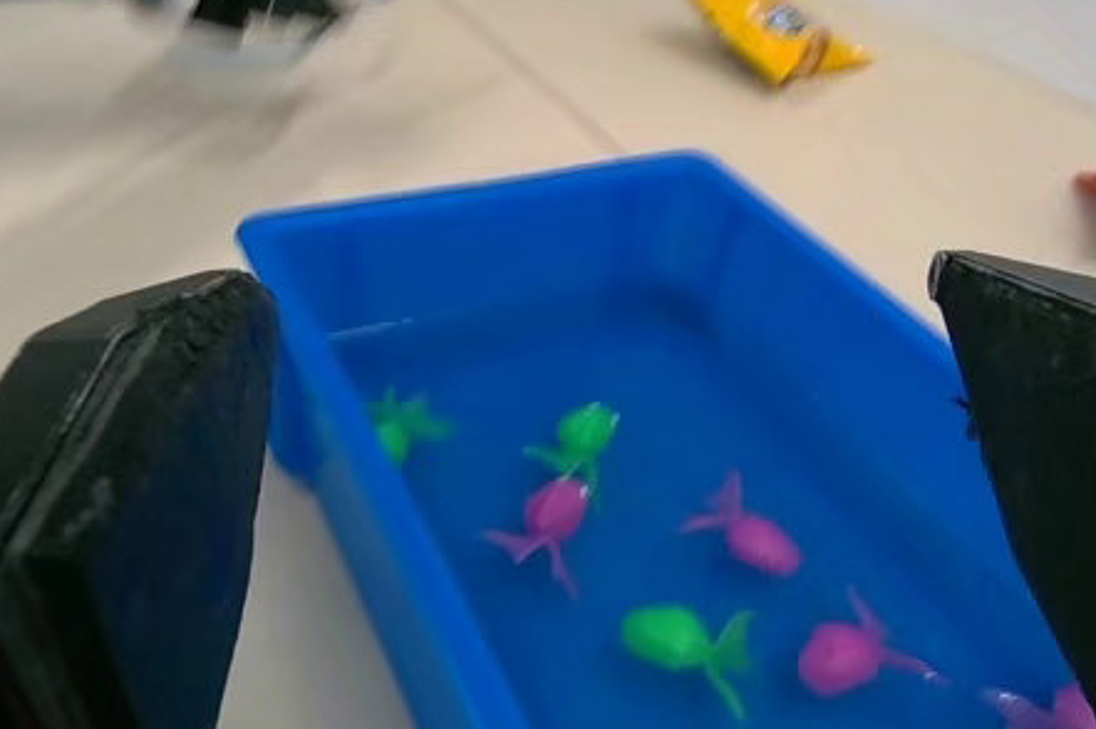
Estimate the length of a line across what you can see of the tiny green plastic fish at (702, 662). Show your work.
True size ≈ 2.9 cm
Edges: (646, 660), (748, 665)
Size in the image = √((748 − 646)² + (665 − 660)²) = 102 px
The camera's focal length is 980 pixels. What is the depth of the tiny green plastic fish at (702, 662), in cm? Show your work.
Distance from the camera = focal length × true size / size in the image = 980 × 2.9 / 102 = 27.9 cm
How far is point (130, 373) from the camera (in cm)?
6.9
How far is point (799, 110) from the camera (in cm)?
67.1
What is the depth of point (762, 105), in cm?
67.3
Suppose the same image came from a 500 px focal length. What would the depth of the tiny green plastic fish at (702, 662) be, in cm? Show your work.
Distance from the camera = focal length × true size / size in the image = 500 × 2.9 / 102 = 14.2 cm
